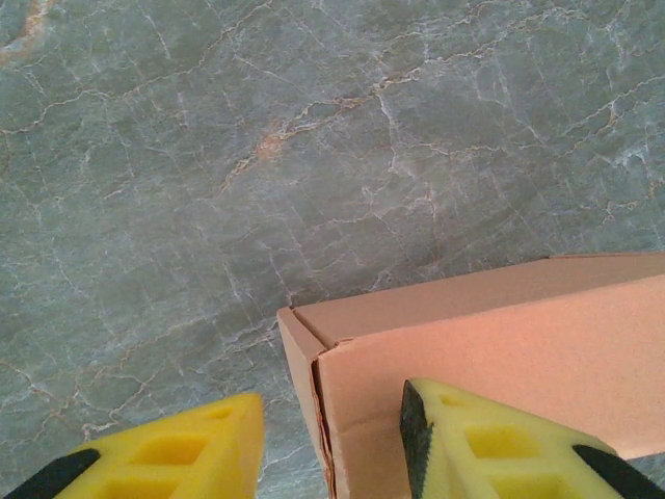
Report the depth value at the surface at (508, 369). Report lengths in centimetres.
Depth: 10.2 cm.
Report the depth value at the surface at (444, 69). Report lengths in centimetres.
Depth: 21.3 cm.
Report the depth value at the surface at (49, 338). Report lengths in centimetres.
Depth: 17.7 cm.
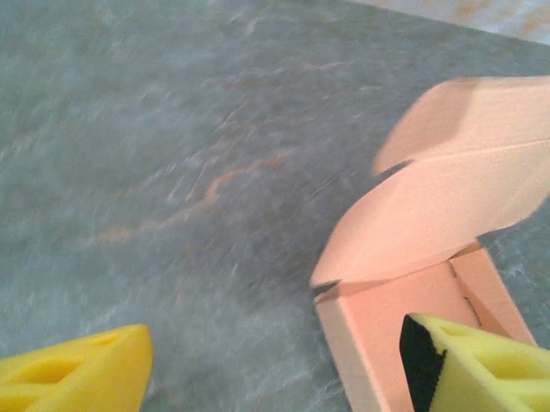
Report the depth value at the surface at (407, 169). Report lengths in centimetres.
Depth: 15.8 cm.
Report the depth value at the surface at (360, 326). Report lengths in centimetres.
Depth: 25.9 cm.
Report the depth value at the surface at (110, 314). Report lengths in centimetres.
Depth: 21.0 cm.
